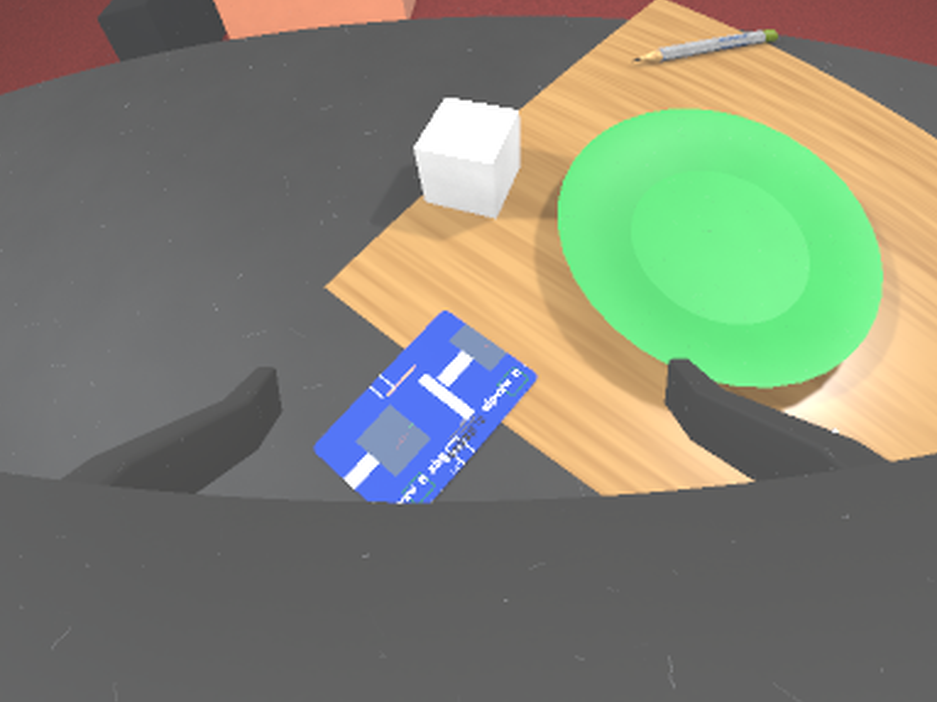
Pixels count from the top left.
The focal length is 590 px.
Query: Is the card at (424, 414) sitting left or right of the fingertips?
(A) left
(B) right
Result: (A) left
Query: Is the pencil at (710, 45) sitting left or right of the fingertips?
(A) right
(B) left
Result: (A) right
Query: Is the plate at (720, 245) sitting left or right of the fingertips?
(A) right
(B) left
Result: (A) right
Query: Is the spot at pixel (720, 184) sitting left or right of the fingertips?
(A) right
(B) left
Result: (A) right
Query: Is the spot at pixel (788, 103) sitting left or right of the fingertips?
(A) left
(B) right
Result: (B) right
